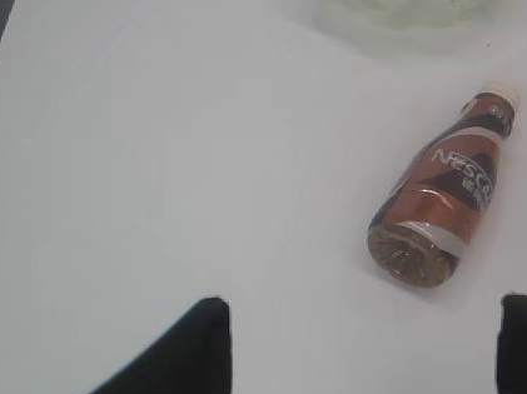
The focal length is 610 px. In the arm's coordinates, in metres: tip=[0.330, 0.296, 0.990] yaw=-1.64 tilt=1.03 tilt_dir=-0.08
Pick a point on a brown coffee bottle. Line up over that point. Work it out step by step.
Brown coffee bottle: at (422, 230)
Going straight down, the gripper lands: below the image
Gap right in the image ≈ 0.037 m
Gap up in the image ≈ 0.141 m
Image right, in the arm's axes = (cos(yaw), sin(yaw)) = (cos(-1.64), sin(-1.64)) = (-0.069, -0.998)
Image up, in the arm's axes = (-sin(yaw), cos(yaw)) = (0.998, -0.069)
Move = gap right × image right + gap up × image up = 0.037 × (-0.069, -0.998) + 0.141 × (0.998, -0.069) = (0.138, -0.047) m
New position = tip + move = (0.330, 0.296) + (0.138, -0.047) = (0.468, 0.249) m
Distance to move = √(0.138² + (-0.047)²) = 0.146 m
Lined up to begin with (within 0.02 m)? 0.146 ≥ 0.02, so no
